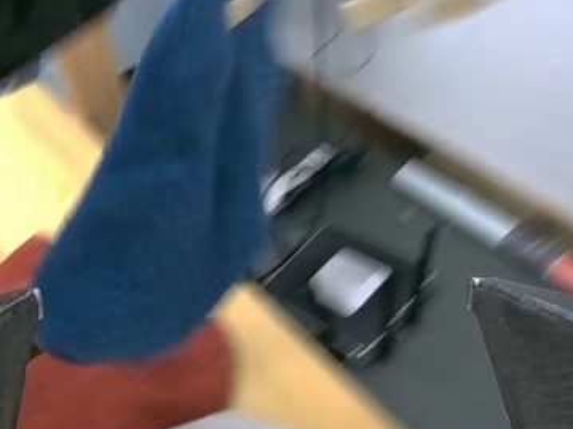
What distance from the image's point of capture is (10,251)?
385 mm

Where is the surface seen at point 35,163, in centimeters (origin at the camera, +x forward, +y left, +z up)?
(46.0, 19.1, 3.9)

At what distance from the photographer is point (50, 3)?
12.6 cm

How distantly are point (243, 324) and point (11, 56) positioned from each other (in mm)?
224

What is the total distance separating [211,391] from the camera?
29.5cm

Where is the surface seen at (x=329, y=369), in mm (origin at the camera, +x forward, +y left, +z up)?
(310, -21, -76)

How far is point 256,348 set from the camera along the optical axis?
0.320m

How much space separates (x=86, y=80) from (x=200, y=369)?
0.949ft

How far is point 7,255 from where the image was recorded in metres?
0.383

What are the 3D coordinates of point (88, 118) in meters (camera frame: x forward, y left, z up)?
(0.507, 0.164, 0.080)

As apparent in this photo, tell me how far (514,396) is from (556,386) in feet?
0.044

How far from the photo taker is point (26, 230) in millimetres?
400

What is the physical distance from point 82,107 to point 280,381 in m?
0.309

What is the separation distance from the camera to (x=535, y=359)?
0.091 meters

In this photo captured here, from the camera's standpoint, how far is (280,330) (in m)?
0.326

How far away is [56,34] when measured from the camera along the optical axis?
0.430ft
